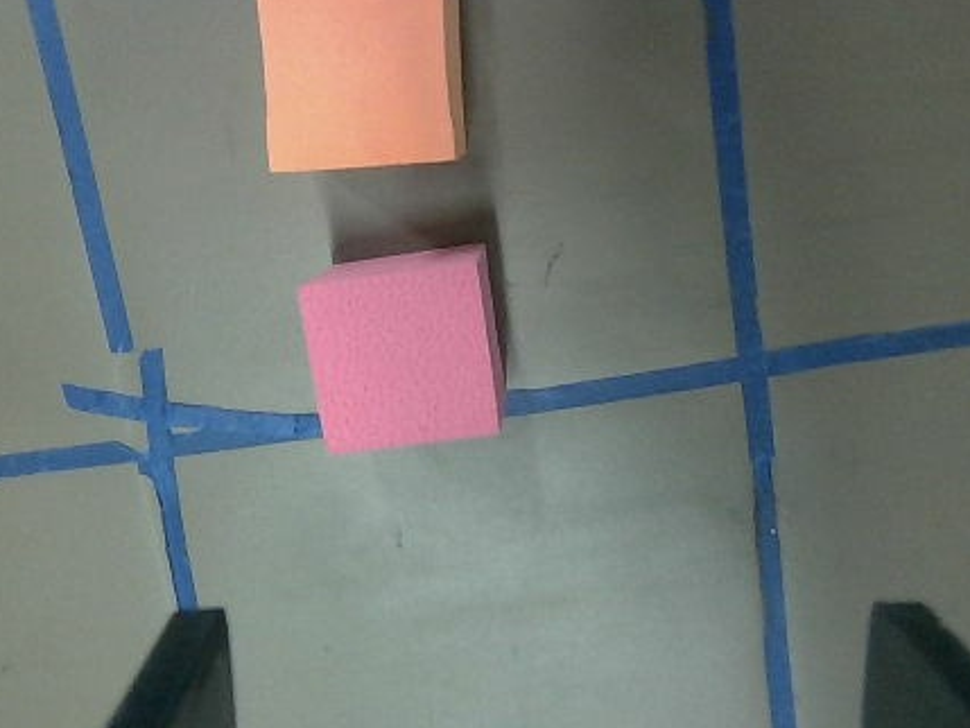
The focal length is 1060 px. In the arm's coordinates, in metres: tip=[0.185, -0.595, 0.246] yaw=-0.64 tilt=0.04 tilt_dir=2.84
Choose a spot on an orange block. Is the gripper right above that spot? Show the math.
Orange block: at (360, 32)
Spot straight below the gripper: (543, 321)
Error right in the image ≈ -0.055 m
Error up in the image ≈ 0.101 m
Image right, in the arm's axes = (cos(yaw), sin(yaw)) = (cos(-0.64), sin(-0.64)) = (0.802, -0.597)
Image up, in the arm's axes = (-sin(yaw), cos(yaw)) = (0.597, 0.802)
Move = error right · image right + error up · image up = -0.055 · (0.802, -0.597) + 0.101 · (0.597, 0.802) = (0.016, 0.114) m
New position = tip + move = (0.185, -0.595) + (0.016, 0.114) = (0.201, -0.481) m
Distance to move = √(0.016² + 0.114²) = 0.115 m
Lined up (within 0.02 m)? 0.115 ≥ 0.02, so no
